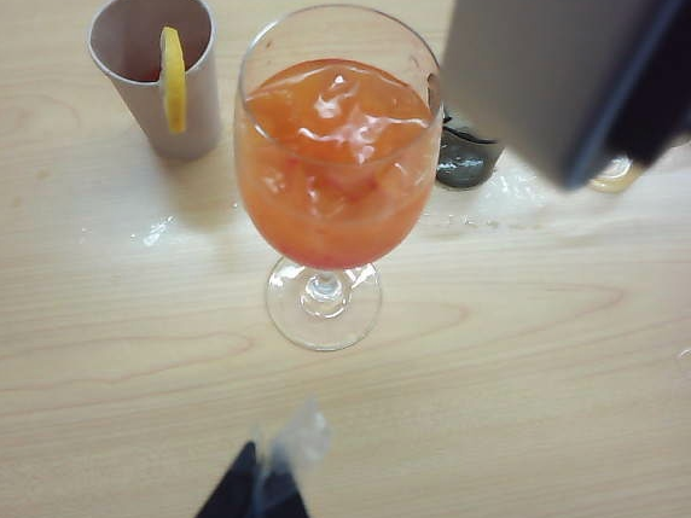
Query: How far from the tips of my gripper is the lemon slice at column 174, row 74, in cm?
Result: ~22.8 centimetres.
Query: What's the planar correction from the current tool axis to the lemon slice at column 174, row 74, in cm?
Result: Left 6.3 centimetres / up 2.1 centimetres.
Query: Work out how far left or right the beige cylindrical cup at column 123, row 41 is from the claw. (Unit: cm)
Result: Left 11.3 centimetres.
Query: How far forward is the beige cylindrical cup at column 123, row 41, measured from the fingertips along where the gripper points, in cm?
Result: ~29.7 centimetres.
